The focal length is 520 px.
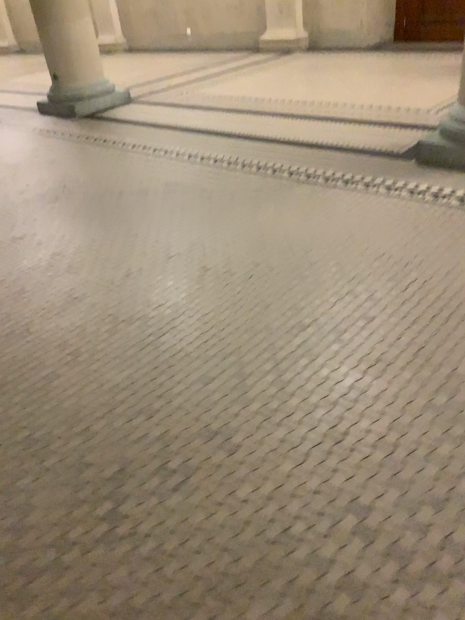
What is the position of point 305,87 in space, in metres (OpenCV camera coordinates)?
(0.70, -2.05, 4.90)

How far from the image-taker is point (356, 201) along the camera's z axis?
2.54 meters

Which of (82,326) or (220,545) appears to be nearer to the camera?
(220,545)

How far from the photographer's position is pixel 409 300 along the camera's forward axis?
177cm

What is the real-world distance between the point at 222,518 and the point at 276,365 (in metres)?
0.53

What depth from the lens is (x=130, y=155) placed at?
3674mm

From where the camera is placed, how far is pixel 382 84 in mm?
4699

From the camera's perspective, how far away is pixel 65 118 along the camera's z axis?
4941 millimetres

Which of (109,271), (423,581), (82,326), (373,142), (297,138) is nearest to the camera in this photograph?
(423,581)

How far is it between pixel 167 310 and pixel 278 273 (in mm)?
462

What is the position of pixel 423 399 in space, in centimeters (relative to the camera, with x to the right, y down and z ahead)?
(51, 26, 138)

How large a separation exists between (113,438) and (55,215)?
1807 millimetres

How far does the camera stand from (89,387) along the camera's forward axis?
5.19 ft

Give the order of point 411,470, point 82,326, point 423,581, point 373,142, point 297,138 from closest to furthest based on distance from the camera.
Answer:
point 423,581, point 411,470, point 82,326, point 373,142, point 297,138

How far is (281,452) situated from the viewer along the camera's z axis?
129cm

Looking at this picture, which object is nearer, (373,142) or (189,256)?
(189,256)

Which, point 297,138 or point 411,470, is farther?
point 297,138

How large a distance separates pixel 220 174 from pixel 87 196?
805 millimetres

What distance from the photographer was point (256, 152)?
10.9ft

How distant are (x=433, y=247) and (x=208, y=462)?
4.32 ft

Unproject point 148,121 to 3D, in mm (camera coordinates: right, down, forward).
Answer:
(-720, -1568, 4434)

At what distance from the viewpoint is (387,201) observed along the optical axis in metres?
2.50

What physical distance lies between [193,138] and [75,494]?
309cm
